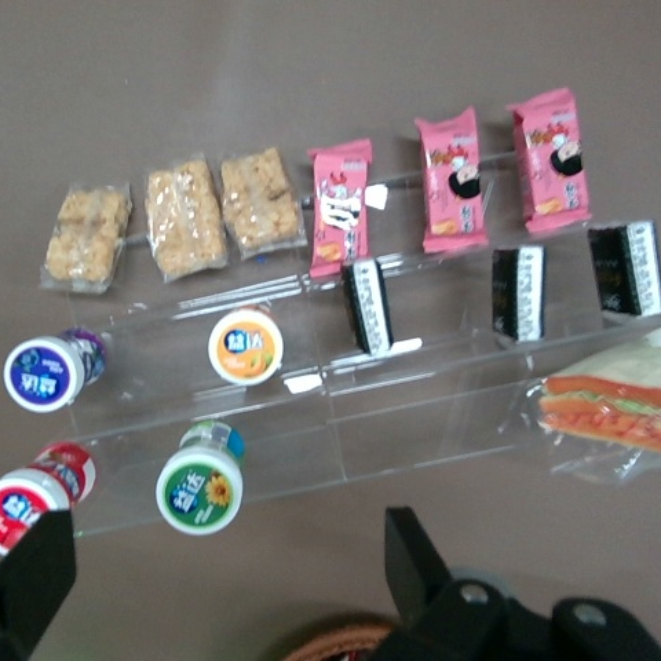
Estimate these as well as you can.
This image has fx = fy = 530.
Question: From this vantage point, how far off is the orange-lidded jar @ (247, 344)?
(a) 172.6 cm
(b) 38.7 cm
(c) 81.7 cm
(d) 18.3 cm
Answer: b

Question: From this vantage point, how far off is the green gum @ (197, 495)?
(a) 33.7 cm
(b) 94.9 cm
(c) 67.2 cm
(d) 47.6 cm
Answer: a

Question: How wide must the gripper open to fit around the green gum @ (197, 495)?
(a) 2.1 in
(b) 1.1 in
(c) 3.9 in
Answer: a

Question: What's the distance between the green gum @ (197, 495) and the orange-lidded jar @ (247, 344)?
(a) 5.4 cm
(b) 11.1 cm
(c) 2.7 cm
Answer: b

